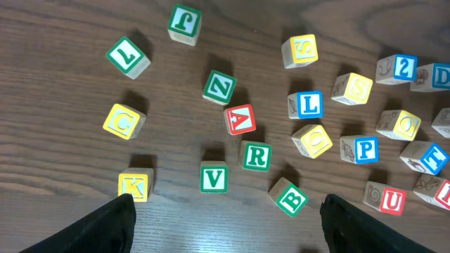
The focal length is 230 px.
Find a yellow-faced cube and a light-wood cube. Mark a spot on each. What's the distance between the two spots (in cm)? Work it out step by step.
Yellow-faced cube: at (352, 88), depth ≈ 26.6 cm
Light-wood cube: at (384, 197), depth ≈ 27.3 cm
Offset in the image plane ≈ 13.8 cm
Depth offset = 27.3 - 26.6 = 0.7 cm
Total distance = sqrt(offset in the image plane^2 + depth offset^2) = sqrt(13.8^2 + 0.7^2) = 13.8 cm
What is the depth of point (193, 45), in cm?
27.1
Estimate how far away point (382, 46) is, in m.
0.300
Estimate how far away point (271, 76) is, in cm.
28.5
